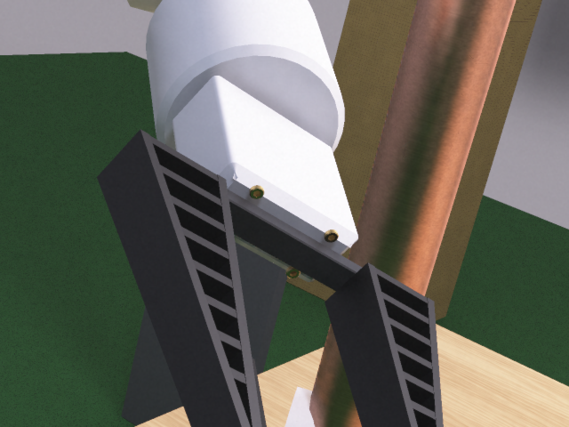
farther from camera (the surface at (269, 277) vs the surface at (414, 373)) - the surface at (269, 277)
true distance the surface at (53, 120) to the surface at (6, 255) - 158.3 centimetres
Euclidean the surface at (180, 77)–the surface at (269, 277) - 212.1 centimetres
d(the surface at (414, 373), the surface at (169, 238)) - 10.4 centimetres
